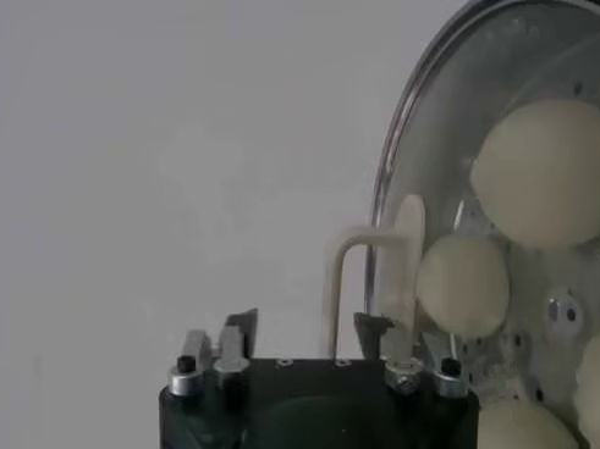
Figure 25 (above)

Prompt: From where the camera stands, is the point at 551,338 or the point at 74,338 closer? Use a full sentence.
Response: Weighing the point at 551,338 against the point at 74,338 for camera distance, the nearer is the point at 551,338.

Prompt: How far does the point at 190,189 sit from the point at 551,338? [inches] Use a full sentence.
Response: The vector from the point at 551,338 to the point at 190,189 has a length of 15.5 inches.

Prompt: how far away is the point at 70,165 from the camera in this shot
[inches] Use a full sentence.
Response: The point at 70,165 is at a depth of 18.7 inches.

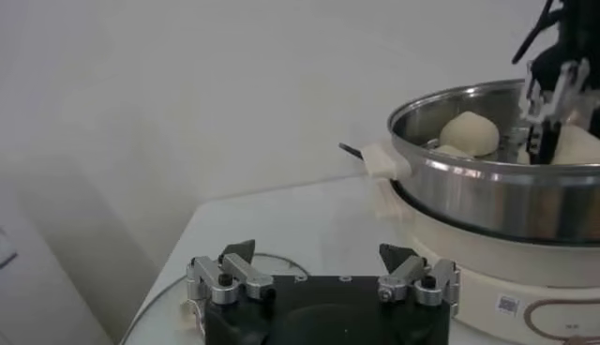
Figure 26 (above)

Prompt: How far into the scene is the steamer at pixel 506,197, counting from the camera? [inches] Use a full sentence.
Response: The depth of the steamer at pixel 506,197 is 9.5 inches.

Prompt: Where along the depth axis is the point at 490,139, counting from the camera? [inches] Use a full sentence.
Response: In camera coordinates, the point at 490,139 has a depth of 15.9 inches.

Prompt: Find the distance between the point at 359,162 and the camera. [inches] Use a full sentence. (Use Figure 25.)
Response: The distance from the camera to the point at 359,162 is 20.1 inches.

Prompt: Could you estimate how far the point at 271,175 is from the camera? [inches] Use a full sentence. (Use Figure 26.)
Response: The estimated depth of the point at 271,175 from the camera is 29.1 inches.

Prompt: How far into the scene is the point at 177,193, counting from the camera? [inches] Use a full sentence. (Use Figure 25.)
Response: Seen from the camera, the point at 177,193 lies at a depth of 19.3 inches.

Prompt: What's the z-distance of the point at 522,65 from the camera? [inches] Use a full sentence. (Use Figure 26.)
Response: Seen from the camera, the point at 522,65 lies at a depth of 24.8 inches.

